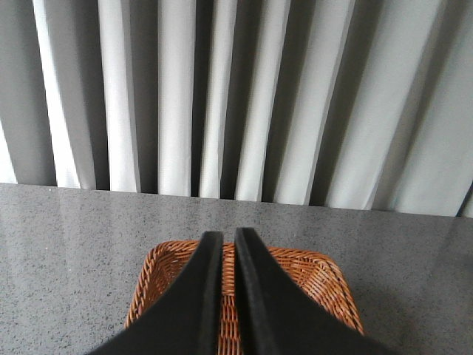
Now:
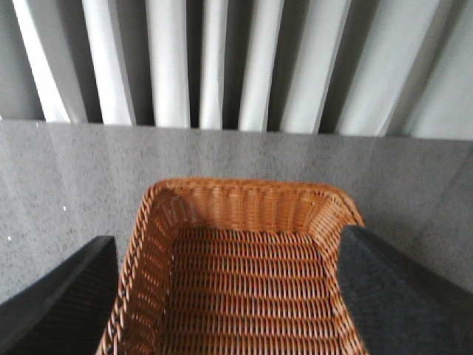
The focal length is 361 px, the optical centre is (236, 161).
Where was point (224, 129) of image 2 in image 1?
[221, 198]
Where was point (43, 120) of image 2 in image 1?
[55, 186]
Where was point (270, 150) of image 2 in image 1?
[264, 219]
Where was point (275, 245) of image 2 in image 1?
hidden
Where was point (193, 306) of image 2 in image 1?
out of view
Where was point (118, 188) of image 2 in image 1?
[121, 251]
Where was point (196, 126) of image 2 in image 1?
[196, 195]
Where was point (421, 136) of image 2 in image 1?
[404, 211]
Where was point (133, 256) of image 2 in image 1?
[135, 313]
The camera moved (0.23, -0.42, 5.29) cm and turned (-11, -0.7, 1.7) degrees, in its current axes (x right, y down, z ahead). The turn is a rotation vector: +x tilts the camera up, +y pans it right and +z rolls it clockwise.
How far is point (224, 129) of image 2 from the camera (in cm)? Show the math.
Same point in image 1: (221, 198)
Lens distortion: small
Corrected for the turn = (221, 198) rotated by (11, 0.7, -1.7) degrees = (226, 129)
Disparity in x = 226 - 224 = 2 px, too small to triangulate
Depth ≈ 66.4 cm
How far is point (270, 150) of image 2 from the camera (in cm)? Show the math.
Same point in image 1: (264, 219)
Lens distortion: small
Corrected for the turn = (264, 219) rotated by (11, 0.7, -1.7) degrees = (269, 148)
Disparity in y = 148 - 150 = -2 px, too small to triangulate
Depth ≈ 60.8 cm
